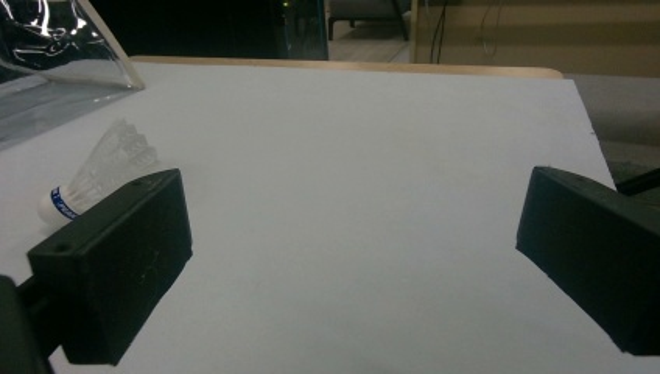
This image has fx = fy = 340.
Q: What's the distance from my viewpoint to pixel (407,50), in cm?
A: 292.7 centimetres.
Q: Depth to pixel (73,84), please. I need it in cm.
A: Roughly 49.9 centimetres from the viewpoint.
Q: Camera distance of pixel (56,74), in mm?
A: 490 millimetres, roughly.
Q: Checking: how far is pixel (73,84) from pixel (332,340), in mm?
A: About 561 millimetres.
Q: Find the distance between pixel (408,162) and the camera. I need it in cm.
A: 25.6 centimetres or so.
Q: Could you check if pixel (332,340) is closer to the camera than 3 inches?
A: nope
